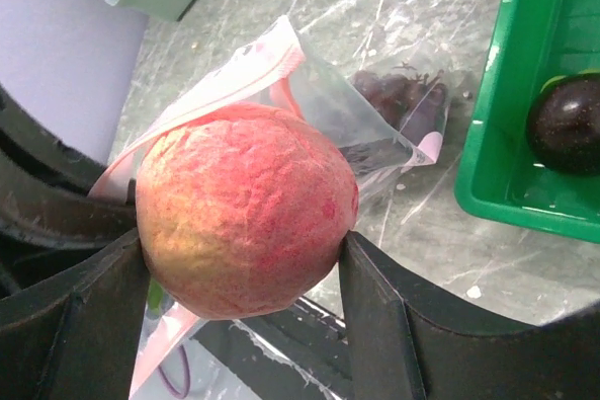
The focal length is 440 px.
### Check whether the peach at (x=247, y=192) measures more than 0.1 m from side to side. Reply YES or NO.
NO

